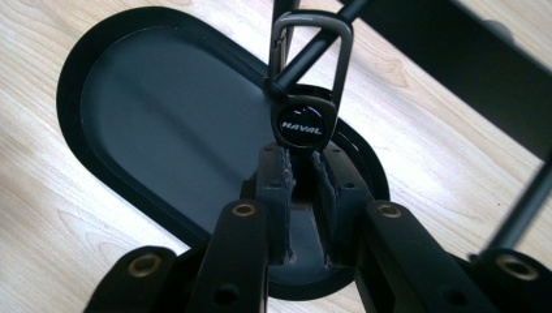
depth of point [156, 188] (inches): 9.9
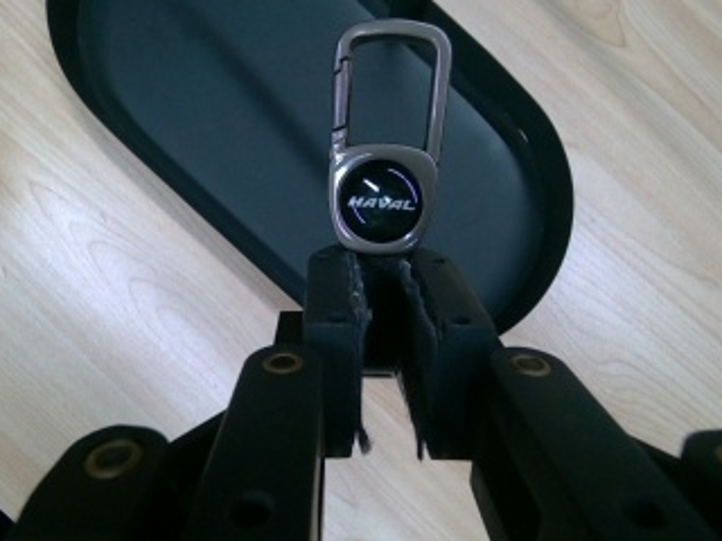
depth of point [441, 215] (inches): 10.7
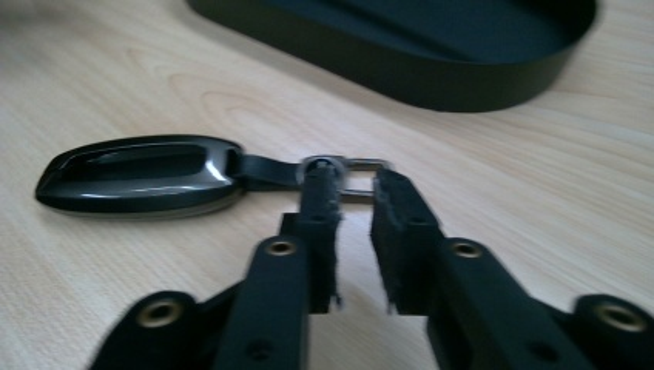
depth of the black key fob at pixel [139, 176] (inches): 5.4
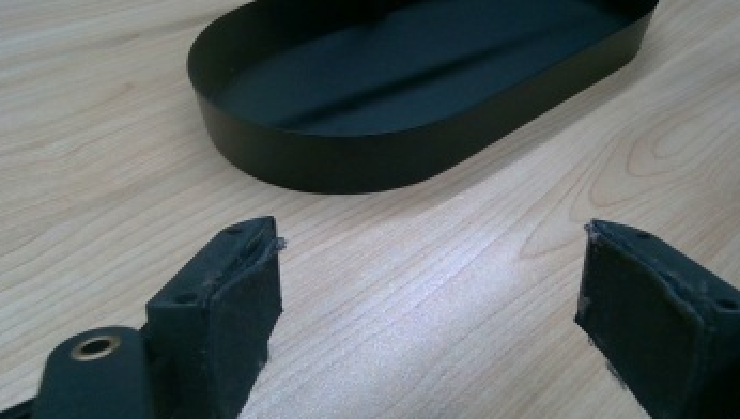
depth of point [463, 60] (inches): 10.9
